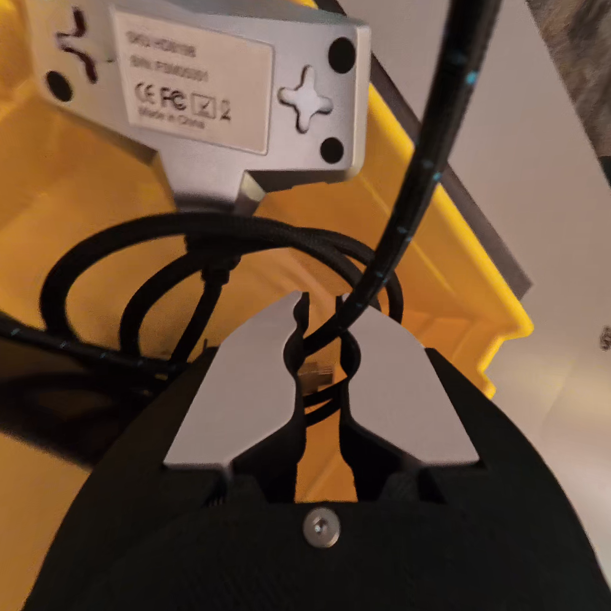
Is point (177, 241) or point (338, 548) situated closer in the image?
point (338, 548)

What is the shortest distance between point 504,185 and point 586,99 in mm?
1761

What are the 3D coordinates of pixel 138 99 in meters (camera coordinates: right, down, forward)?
(-0.046, -0.057, 0.091)

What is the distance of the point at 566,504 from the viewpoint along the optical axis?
5.2cm

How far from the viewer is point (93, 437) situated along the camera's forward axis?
0.341 ft

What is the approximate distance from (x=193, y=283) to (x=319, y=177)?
10.7cm

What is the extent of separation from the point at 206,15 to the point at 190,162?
3.6 cm

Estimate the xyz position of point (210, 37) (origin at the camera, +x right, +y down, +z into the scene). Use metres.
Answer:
(-0.024, -0.068, 0.083)

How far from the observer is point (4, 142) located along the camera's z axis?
0.12m

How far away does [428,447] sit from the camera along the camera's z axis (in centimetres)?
6.4

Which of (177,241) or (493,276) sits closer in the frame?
(493,276)

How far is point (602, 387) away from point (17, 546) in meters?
0.60

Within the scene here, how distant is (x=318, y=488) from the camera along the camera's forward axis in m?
0.16

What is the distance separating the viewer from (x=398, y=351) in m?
0.09

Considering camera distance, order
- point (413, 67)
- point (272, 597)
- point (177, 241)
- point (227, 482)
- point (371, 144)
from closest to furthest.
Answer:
point (272, 597)
point (227, 482)
point (371, 144)
point (177, 241)
point (413, 67)

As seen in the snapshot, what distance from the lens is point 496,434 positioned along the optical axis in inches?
2.58

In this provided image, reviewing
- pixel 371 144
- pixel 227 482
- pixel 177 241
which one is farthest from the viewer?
pixel 177 241

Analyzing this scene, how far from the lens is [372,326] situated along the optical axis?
104mm

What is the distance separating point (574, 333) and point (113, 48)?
0.43 metres

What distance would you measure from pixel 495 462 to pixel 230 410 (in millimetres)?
60

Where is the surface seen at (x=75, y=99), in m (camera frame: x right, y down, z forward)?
(-0.065, -0.059, 0.095)

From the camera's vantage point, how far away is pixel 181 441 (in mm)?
70

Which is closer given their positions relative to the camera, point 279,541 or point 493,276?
point 279,541
